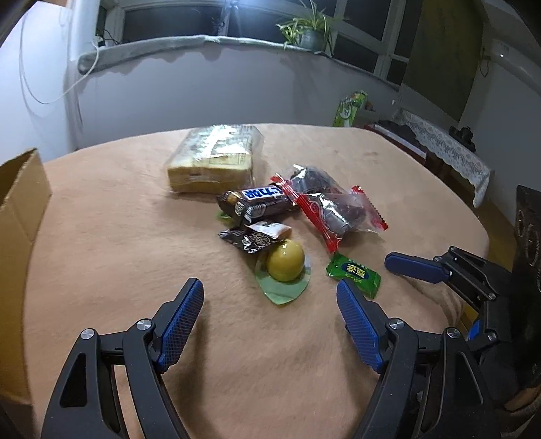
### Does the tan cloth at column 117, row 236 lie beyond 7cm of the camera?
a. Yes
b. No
a.

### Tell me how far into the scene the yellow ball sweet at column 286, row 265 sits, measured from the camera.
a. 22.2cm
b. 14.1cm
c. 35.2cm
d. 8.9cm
b.

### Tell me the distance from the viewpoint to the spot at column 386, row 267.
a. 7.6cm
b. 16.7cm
b.

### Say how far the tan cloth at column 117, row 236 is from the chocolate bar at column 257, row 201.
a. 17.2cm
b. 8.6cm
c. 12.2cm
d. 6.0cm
c.

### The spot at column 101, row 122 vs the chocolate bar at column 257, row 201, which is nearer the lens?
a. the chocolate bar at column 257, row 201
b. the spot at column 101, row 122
a.

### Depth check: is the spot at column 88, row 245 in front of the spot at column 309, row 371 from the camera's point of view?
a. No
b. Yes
a.

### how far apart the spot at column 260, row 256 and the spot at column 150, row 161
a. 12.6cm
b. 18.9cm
b.

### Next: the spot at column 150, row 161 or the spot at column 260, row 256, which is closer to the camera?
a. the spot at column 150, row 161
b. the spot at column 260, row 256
b.

